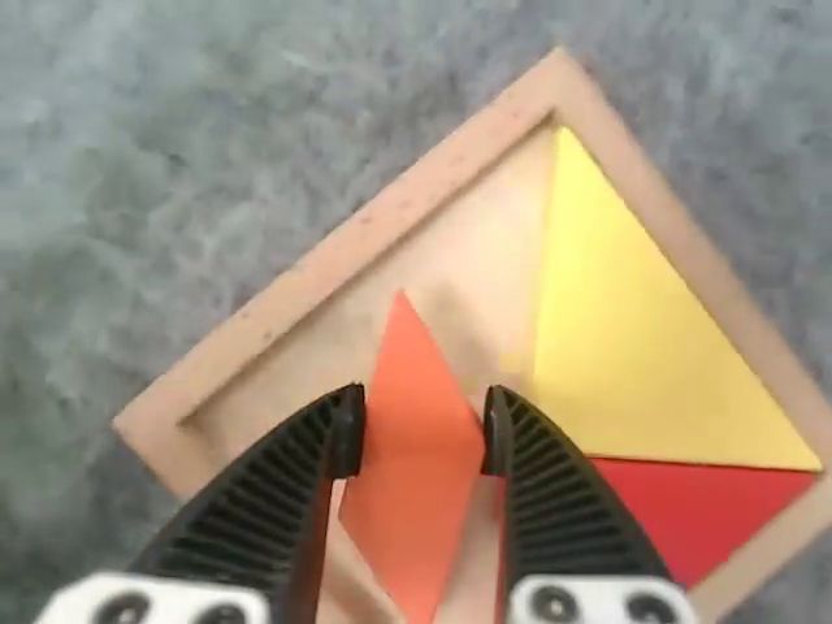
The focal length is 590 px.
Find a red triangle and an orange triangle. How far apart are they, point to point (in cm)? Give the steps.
Red triangle: pixel (710, 514), depth ≈ 13.3 cm
Orange triangle: pixel (424, 501), depth ≈ 12.0 cm
Gap in the image plane ≈ 6.5 cm
Depth gap = 13.3 - 12.0 = 1.3 cm
Total distance = √(gap in the image plane² + depth gap²) = √(6.5² + 1.3²) = 6.6 cm
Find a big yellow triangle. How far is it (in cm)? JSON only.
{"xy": [637, 350], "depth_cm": 13.1}
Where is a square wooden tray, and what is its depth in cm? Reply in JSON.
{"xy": [324, 254], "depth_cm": 12.8}
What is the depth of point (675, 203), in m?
0.13
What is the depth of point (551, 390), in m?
0.13
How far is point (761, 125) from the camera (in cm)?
13.6
